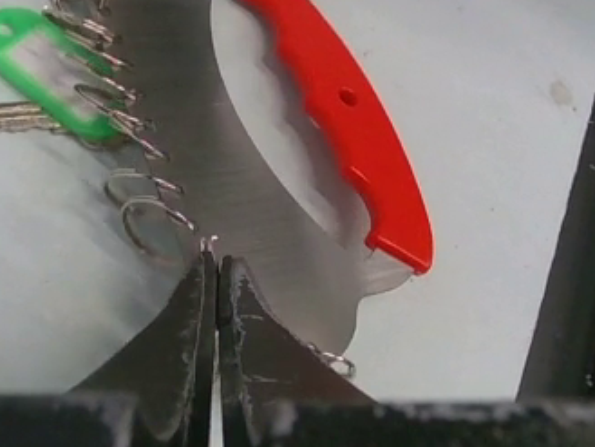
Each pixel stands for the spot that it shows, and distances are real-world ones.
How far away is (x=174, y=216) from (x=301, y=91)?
0.068m

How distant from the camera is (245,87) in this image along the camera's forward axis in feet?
0.717

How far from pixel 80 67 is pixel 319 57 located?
77mm

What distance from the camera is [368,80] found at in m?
0.231

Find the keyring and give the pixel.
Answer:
[201, 161]

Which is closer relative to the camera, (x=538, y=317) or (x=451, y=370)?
(x=451, y=370)

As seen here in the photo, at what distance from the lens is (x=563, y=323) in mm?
252

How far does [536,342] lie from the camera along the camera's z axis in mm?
241

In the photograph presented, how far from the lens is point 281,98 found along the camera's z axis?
224mm

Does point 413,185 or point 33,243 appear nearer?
point 33,243

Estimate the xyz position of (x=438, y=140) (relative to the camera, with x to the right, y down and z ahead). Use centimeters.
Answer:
(4.8, -2.9, 25.0)

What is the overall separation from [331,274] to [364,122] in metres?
0.052

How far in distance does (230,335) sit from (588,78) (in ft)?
0.842

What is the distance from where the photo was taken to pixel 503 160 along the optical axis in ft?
0.858

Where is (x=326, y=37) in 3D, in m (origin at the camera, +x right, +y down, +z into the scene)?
(0.009, -0.062, 0.233)

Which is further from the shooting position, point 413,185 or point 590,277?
point 590,277

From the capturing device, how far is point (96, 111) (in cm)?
18.8

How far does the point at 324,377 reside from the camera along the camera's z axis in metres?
0.085
